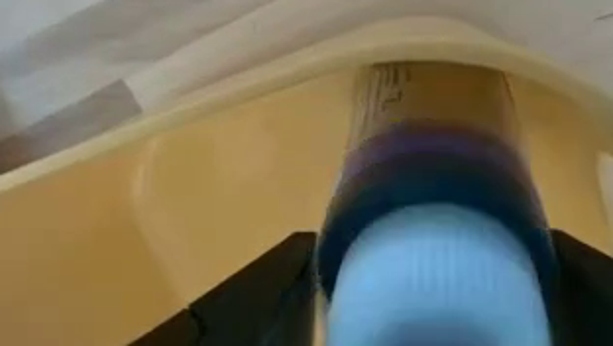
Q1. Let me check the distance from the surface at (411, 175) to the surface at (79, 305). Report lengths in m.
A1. 0.115 m

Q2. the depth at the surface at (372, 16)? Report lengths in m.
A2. 0.154 m

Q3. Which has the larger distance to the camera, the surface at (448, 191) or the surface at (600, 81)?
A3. the surface at (600, 81)

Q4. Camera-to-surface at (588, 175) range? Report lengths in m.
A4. 0.162 m

